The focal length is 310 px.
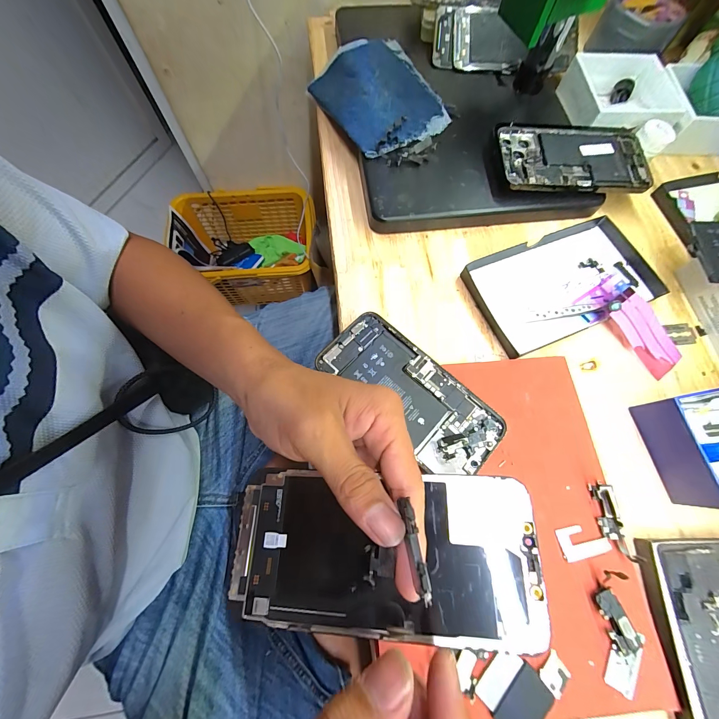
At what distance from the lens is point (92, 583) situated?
230mm

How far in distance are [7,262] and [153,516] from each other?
0.796 ft

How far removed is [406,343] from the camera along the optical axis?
11.12 inches

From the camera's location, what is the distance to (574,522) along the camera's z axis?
23.8 centimetres

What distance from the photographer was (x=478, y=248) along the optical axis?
13.18 inches

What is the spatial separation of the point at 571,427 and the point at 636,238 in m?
0.228

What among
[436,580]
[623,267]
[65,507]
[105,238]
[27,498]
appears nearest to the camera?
[436,580]

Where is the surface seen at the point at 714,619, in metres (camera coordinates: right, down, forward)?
(0.254, 0.187, 0.221)

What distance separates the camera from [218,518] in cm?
37.6

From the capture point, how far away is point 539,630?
0.463ft

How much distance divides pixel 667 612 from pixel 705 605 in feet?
0.105

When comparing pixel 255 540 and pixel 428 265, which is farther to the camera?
pixel 428 265

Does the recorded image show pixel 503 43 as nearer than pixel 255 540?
No

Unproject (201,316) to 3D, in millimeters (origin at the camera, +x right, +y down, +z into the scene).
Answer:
(-112, -30, 219)

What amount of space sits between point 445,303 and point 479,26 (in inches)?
13.81

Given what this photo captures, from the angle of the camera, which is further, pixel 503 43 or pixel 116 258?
pixel 503 43

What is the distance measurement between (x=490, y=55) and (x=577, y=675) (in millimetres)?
603

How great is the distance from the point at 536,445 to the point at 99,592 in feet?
1.191

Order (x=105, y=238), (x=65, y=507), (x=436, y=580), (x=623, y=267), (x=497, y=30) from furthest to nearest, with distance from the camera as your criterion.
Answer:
(x=497, y=30), (x=623, y=267), (x=105, y=238), (x=65, y=507), (x=436, y=580)

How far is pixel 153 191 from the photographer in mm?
1343

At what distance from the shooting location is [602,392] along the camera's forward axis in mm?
282

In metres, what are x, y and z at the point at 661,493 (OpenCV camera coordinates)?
(0.248, 0.110, 0.253)

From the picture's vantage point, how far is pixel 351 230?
336 mm
